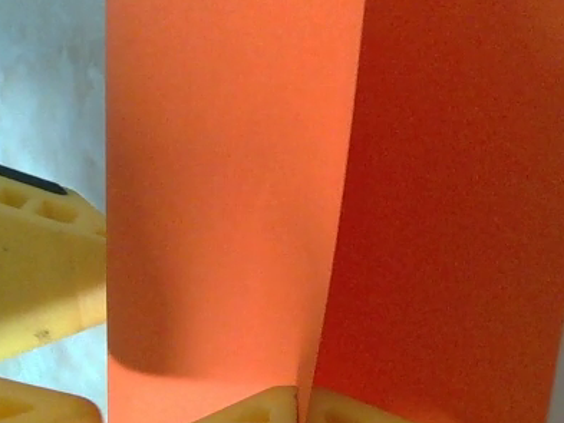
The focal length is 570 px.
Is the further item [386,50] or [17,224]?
[17,224]

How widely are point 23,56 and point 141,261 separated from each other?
15.3 cm

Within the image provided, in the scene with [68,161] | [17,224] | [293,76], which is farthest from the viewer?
[68,161]

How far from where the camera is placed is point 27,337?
0.495ft

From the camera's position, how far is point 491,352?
0.298 feet

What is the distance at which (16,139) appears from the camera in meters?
0.240

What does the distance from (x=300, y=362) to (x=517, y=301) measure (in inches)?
1.39

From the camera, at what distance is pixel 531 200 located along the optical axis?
8.3 cm

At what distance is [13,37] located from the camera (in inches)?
8.99

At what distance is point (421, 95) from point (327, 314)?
0.049 metres

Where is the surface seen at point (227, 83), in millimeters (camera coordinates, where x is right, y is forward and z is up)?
(-9, 90, 20)

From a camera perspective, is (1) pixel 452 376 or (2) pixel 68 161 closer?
(1) pixel 452 376

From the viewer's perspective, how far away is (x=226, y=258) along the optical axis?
0.317ft

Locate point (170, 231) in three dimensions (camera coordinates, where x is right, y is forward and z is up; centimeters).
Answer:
(-2.0, 10.4, -0.4)

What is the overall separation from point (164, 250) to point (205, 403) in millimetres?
30

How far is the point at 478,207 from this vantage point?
8.9 cm

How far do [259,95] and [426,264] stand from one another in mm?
41

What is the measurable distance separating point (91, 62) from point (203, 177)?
0.106m

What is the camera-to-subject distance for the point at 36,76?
21.6 cm

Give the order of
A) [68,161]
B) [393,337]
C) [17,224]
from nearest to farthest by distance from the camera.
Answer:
1. [393,337]
2. [17,224]
3. [68,161]

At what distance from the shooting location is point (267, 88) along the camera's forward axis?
3.35 inches

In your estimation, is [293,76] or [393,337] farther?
[393,337]

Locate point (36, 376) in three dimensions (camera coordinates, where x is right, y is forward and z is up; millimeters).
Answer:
(-112, 259, -75)
